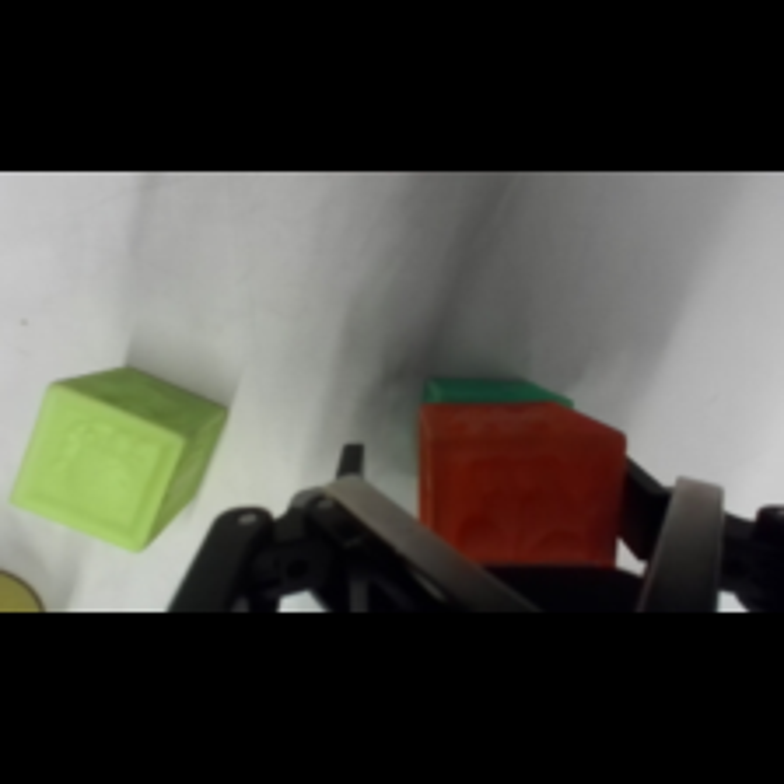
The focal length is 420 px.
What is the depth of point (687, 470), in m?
0.229
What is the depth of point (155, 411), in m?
0.178
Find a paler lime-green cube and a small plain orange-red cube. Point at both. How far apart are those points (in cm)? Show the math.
Paler lime-green cube: pixel (117, 456), depth ≈ 16.8 cm
Small plain orange-red cube: pixel (540, 484), depth ≈ 12.2 cm
Offset across the image ≈ 15.2 cm
Depth offset = 16.8 - 12.2 = 4.6 cm
Total distance = sqrt(offset across the image^2 + depth offset^2) = sqrt(15.2^2 + 4.6^2) = 15.9 cm
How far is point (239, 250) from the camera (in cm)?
20.1
